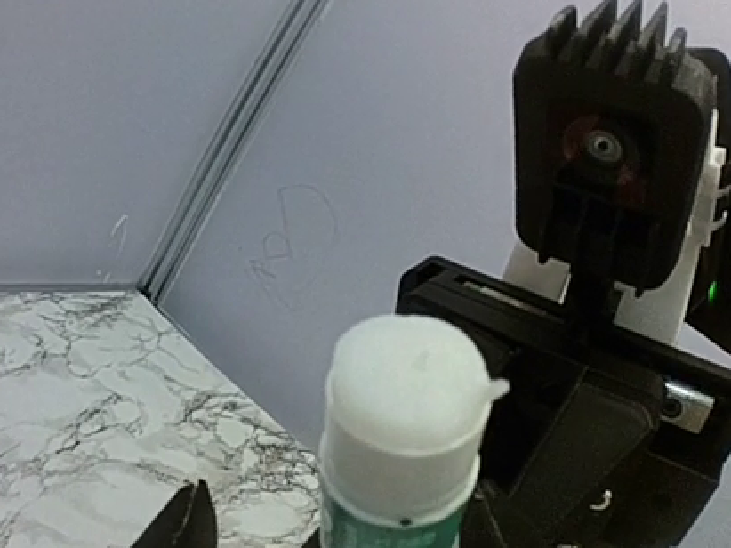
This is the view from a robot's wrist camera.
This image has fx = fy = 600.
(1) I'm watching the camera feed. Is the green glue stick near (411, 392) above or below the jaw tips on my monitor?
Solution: Above.
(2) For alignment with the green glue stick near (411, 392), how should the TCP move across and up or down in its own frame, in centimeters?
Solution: Right: 0.7 cm; up: 4.6 cm.
